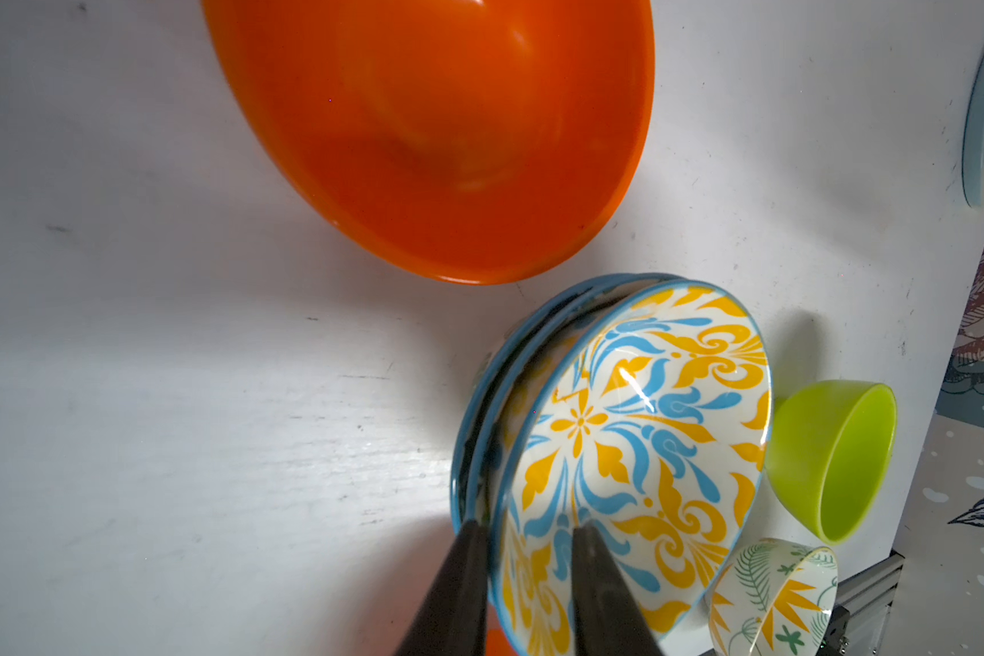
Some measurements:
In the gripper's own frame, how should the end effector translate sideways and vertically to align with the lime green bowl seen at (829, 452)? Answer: right by 18.3 cm; down by 8.8 cm
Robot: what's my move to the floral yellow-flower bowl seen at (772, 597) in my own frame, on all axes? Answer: right by 15.6 cm; down by 17.7 cm; forward by 8.6 cm
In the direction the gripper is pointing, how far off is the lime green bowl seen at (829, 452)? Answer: 11.7 cm
